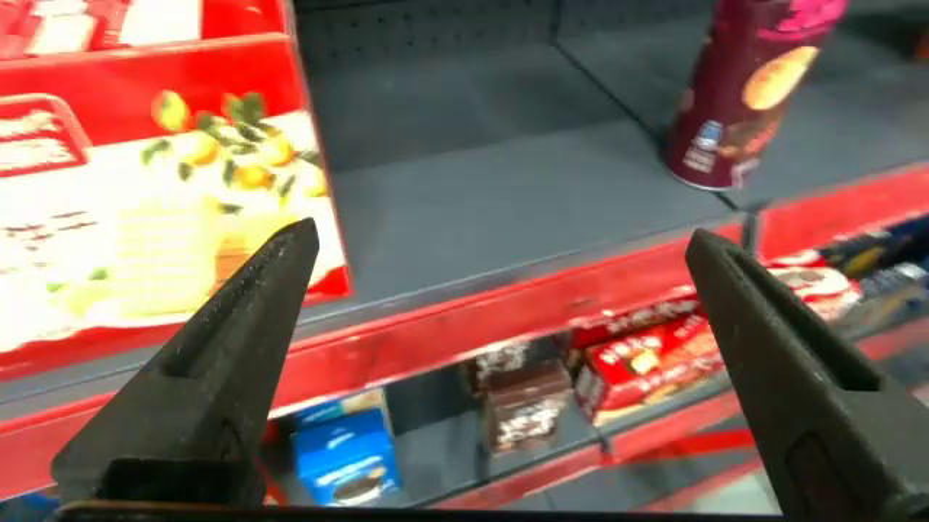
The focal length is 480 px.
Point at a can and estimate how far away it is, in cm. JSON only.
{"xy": [770, 34], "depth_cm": 28.4}
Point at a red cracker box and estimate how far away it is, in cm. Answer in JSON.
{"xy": [163, 166], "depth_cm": 19.8}
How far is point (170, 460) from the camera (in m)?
0.07
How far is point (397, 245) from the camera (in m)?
0.32
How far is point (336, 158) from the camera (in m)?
0.37
